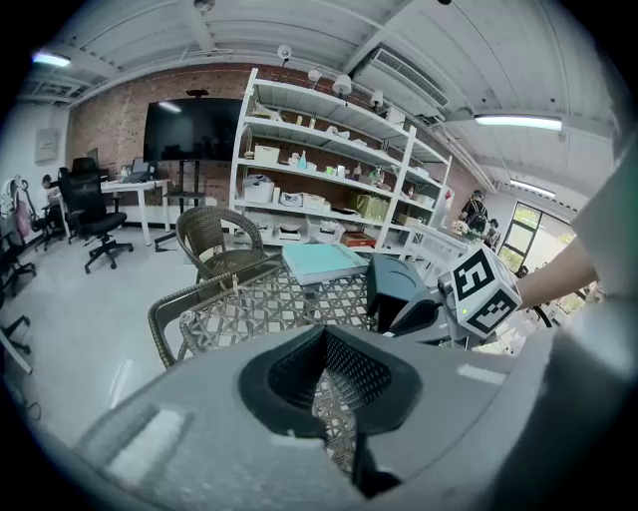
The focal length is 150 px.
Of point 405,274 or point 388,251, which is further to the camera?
point 388,251

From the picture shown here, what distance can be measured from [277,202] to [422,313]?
1.621 m

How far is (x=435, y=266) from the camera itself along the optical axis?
67.23 inches

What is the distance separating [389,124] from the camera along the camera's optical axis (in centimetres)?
137.5

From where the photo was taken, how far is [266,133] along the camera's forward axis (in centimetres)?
148.8

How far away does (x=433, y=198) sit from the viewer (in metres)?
2.210

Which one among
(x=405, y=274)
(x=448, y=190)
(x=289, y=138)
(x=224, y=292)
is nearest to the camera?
(x=224, y=292)

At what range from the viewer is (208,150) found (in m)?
1.205

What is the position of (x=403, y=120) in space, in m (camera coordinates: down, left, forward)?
(-1.701, -1.058, 1.433)

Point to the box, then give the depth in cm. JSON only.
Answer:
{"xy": [399, 283], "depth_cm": 34.5}

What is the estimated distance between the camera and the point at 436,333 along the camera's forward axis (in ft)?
0.535

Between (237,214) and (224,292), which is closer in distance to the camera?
(224,292)

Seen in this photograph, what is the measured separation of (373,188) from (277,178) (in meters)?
1.272

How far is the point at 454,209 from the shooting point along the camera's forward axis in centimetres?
322.1

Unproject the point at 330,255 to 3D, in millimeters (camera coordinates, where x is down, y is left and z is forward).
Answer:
(14, -30, 486)

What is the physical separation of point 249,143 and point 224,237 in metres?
1.226

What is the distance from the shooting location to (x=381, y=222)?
78.42 inches

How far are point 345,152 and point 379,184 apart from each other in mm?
650
